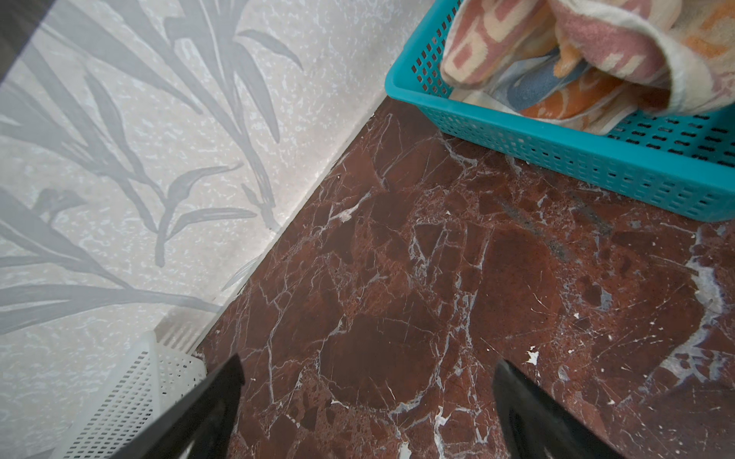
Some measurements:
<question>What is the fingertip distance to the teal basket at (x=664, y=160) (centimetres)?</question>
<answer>21.3</answer>
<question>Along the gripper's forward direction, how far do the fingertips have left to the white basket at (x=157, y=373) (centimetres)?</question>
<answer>17.8</answer>
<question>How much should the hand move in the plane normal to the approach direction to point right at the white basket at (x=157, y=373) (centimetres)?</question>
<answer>28.8 to the left; 24.1 down</answer>
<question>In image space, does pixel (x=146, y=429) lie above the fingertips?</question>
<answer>no</answer>
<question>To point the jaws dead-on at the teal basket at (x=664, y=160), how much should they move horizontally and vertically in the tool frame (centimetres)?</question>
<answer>18.4 to the right; 5.2 up</answer>
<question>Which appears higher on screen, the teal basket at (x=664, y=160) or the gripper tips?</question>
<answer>the teal basket at (x=664, y=160)</answer>
